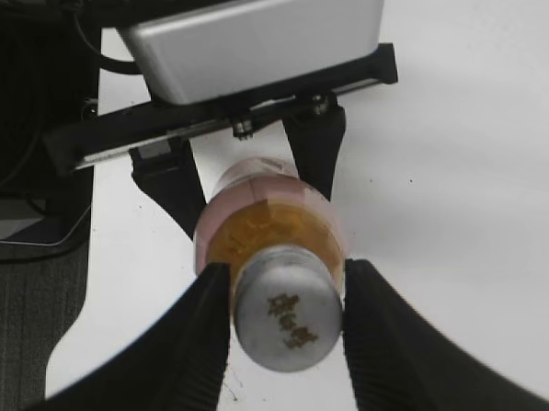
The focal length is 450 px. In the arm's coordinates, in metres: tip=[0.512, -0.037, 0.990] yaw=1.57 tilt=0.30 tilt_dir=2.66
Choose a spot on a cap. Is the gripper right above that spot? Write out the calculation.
Cap: pixel (288, 309)
Where the gripper would land: (288, 295)
Offset right in the picture ≈ -0.001 m
Offset up in the picture ≈ -0.001 m
Picture right, in the arm's axes = (cos(yaw), sin(yaw)) = (cos(1.57), sin(1.57)) = (0.001, 1.000)
Picture up, in the arm's axes = (-sin(yaw), cos(yaw)) = (-1.000, 0.001)
Move = offset right × picture right + offset up × picture up = -0.001 × (0.001, 1.000) + (-0.001) × (-1.000, 0.001) = (0.001, -0.001) m
New position = tip + move = (0.512, -0.037) + (0.001, -0.001) = (0.513, -0.038) m
Length of the move = √(0.001² + (-0.001)²) = 0.001 m
Lined up (within 0.02 m)? 0.001 < 0.02, so yes
